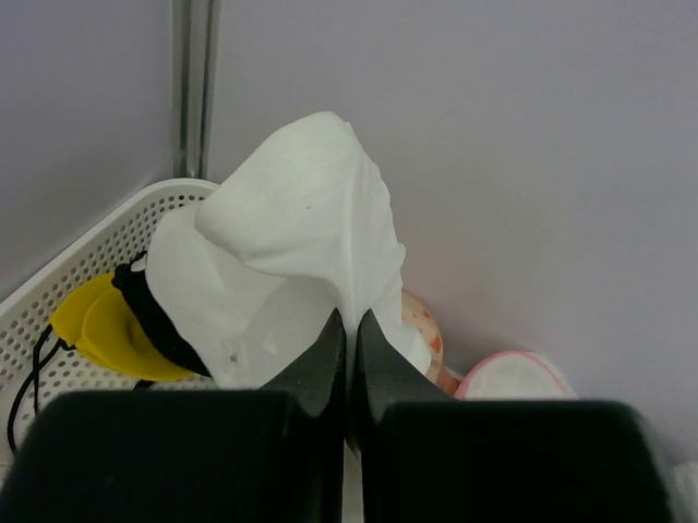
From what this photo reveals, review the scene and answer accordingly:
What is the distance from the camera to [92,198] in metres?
0.421

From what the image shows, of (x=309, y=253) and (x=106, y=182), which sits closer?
(x=309, y=253)

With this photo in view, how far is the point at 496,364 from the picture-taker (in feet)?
1.601

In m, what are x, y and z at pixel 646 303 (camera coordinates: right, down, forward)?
(0.287, 0.040, 0.417)

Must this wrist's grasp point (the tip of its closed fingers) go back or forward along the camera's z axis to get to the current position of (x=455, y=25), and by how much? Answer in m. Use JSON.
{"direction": "forward", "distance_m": 0.175}

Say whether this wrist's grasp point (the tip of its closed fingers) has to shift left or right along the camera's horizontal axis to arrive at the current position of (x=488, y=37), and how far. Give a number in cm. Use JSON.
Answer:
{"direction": "right", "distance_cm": 10.2}

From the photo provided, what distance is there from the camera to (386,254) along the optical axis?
0.159m

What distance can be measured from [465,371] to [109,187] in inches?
19.16

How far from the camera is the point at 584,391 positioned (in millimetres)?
538

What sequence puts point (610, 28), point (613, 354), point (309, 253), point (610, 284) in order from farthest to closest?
point (613, 354) > point (610, 284) > point (610, 28) > point (309, 253)

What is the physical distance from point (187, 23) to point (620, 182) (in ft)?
1.350

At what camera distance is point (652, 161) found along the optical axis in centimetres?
33.1

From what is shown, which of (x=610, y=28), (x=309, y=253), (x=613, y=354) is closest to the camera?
(x=309, y=253)

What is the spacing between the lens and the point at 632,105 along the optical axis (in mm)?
311

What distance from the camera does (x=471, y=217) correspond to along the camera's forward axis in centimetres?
43.5

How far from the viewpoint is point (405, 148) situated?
0.413 m

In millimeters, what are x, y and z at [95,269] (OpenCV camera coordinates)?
(-271, 7, 443)

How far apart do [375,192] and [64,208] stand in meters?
0.362

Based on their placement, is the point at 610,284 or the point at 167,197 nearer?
the point at 610,284

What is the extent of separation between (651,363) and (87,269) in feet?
2.001

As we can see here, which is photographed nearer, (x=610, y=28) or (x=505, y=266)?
(x=610, y=28)

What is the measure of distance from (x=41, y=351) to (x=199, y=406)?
1.603 ft

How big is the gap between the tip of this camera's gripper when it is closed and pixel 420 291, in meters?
0.400

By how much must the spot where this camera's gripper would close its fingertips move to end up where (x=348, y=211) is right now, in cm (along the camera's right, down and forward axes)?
(-0.1, -3.6, -0.3)

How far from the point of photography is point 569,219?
0.392m

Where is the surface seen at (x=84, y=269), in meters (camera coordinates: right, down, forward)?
(-0.274, 0.006, 0.429)
